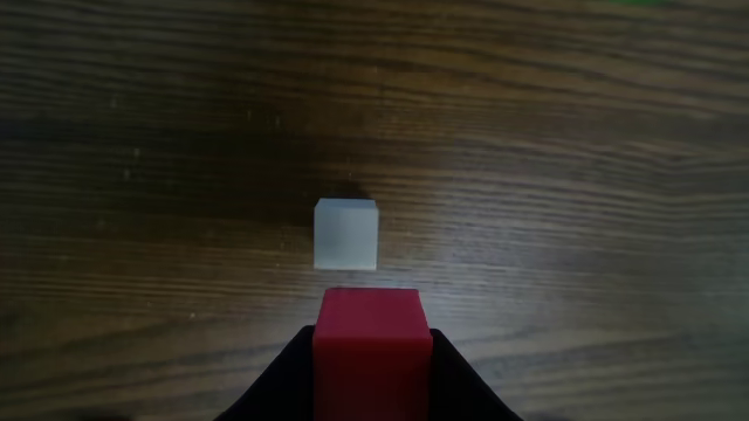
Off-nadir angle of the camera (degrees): 10
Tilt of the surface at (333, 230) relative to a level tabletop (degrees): 2
